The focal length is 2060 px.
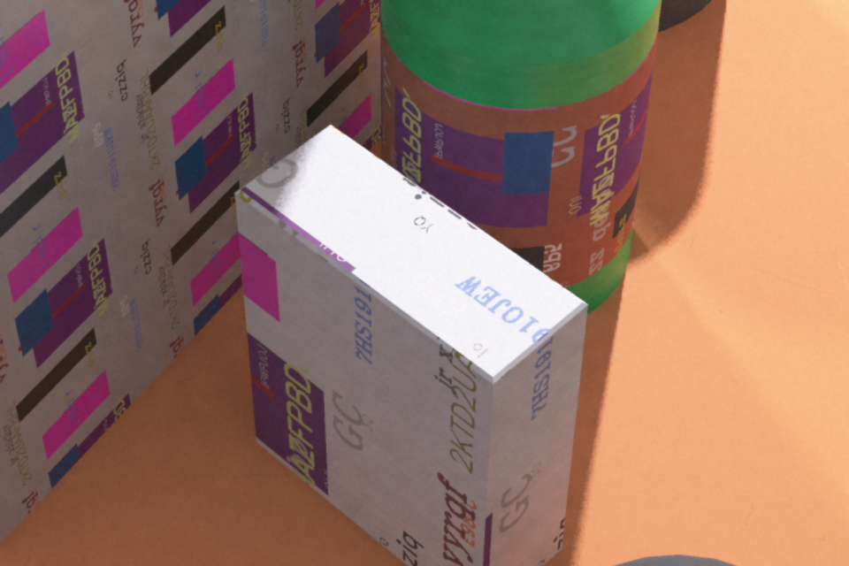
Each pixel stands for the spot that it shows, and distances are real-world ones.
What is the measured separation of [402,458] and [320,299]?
4.0cm

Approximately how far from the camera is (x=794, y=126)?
549 millimetres

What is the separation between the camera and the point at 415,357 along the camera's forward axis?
399 mm

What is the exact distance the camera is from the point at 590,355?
0.496m

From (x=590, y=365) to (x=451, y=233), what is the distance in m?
0.099

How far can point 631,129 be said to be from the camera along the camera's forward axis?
1.528 feet

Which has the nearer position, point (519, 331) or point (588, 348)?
point (519, 331)

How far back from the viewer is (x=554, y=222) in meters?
0.471

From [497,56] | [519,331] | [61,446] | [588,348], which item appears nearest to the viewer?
[519,331]

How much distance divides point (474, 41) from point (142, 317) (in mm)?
102

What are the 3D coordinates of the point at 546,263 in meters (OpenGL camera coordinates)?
(0.029, 0.005, -0.482)

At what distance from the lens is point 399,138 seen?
47.1 cm

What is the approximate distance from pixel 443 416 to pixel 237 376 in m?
0.100

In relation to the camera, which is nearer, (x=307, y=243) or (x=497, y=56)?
(x=307, y=243)

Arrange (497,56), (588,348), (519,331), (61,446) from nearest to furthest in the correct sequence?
(519,331) → (497,56) → (61,446) → (588,348)

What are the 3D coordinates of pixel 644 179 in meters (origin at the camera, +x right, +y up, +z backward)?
(0.057, 0.027, -0.536)

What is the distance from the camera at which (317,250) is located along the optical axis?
0.403 metres

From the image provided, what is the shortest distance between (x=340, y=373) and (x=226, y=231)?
0.076 meters

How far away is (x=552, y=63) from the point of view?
0.433m

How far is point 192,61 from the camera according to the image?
441 millimetres

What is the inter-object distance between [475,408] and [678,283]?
133 mm

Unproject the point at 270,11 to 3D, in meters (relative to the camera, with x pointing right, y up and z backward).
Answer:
(-0.035, 0.061, -0.461)

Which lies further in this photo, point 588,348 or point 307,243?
point 588,348
